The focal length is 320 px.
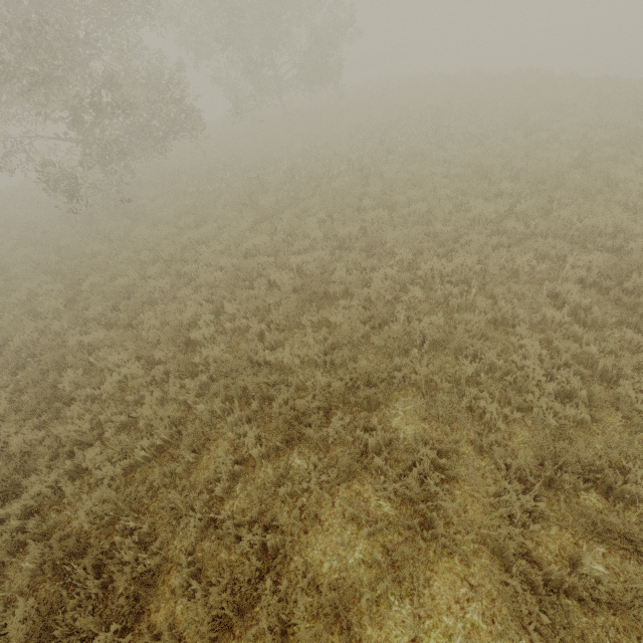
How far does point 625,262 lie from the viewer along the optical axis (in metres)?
5.59

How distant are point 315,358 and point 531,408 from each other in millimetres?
3417

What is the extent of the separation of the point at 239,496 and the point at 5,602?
3007 mm

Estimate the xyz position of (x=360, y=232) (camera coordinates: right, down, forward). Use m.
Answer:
(1.07, -2.45, 8.87)

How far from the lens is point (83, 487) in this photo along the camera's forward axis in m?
5.12

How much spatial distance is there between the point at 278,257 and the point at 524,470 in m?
6.84

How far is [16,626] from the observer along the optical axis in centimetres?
352

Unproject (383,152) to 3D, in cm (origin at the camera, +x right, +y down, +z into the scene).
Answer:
(260, -712, 1352)

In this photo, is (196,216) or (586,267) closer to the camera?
(586,267)

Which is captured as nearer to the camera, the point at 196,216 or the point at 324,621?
the point at 324,621

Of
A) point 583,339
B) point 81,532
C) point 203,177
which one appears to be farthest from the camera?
point 203,177

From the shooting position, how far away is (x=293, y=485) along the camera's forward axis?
4500 millimetres

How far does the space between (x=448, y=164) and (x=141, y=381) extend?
1236 centimetres

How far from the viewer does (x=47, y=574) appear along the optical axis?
12.6 feet

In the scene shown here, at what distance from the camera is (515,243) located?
303 inches

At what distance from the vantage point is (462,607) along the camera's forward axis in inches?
129

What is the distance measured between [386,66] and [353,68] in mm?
5457

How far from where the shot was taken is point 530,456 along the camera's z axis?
393 cm

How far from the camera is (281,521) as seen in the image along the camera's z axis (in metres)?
3.81

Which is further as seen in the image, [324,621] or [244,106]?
[244,106]

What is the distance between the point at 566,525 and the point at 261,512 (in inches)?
141

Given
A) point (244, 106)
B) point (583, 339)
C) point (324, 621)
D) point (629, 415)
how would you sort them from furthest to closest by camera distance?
point (244, 106) > point (583, 339) > point (629, 415) > point (324, 621)
